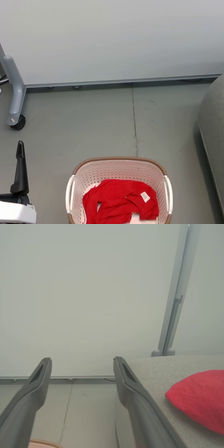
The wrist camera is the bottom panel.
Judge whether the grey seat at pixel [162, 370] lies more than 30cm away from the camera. Yes
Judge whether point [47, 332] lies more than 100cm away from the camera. No
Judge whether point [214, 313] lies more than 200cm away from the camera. No
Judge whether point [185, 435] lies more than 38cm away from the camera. No
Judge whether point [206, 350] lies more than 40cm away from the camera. Yes
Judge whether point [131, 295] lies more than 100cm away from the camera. No
